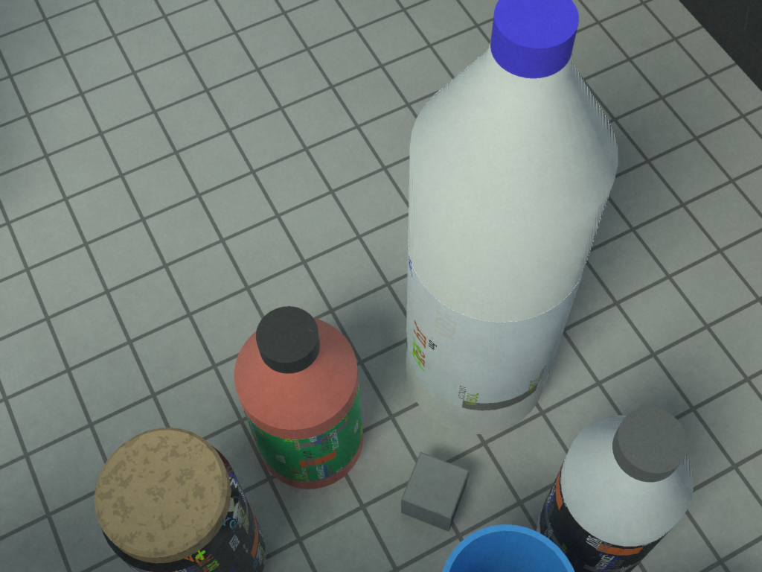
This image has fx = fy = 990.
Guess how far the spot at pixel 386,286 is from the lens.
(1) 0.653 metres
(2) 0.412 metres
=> 1
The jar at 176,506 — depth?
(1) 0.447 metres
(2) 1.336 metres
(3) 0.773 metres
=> 1
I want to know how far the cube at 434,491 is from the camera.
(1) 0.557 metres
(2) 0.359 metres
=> 1
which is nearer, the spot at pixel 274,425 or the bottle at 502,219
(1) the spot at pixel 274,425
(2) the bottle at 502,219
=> 2
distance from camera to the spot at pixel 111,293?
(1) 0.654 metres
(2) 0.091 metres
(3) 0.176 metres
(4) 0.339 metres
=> 1
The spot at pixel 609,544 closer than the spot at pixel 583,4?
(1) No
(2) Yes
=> 2
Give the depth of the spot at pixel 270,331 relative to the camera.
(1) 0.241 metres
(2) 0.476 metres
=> 2
